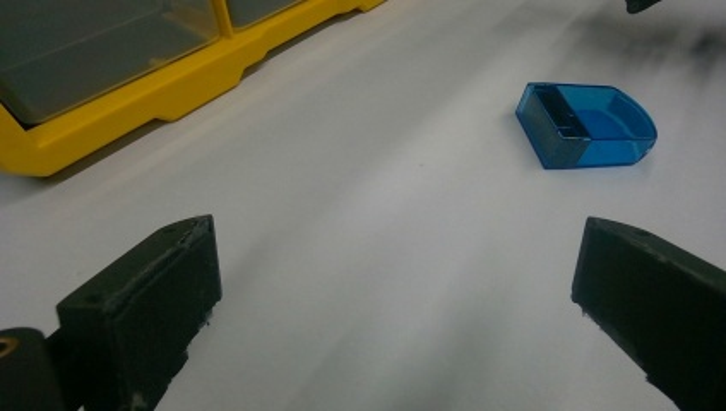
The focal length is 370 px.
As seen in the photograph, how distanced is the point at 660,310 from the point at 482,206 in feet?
0.376

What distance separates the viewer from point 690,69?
26.9 centimetres

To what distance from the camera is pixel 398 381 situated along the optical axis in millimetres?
131

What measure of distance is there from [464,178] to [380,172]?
44 millimetres

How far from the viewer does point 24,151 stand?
0.168 m

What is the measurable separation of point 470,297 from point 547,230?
55mm

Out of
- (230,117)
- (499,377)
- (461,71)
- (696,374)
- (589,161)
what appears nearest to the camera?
(696,374)

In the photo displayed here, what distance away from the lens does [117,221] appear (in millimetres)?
173

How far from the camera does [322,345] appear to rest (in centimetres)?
13.9

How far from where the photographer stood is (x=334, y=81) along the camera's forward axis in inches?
9.88

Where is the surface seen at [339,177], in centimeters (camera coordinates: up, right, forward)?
(1.5, -1.2, 19.4)

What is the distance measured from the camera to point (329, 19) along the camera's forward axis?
1.014 feet

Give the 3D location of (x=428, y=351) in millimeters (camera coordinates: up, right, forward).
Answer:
(-54, 24, 137)

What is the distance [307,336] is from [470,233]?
0.086 metres

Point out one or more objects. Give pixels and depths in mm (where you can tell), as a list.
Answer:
- white table [368, 197]: 185 mm
- small blue translucent container [586, 127]
- drawer organizer [163, 72]: 211 mm

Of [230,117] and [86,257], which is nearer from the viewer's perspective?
[86,257]

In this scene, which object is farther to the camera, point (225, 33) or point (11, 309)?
point (225, 33)

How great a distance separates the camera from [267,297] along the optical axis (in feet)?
0.494
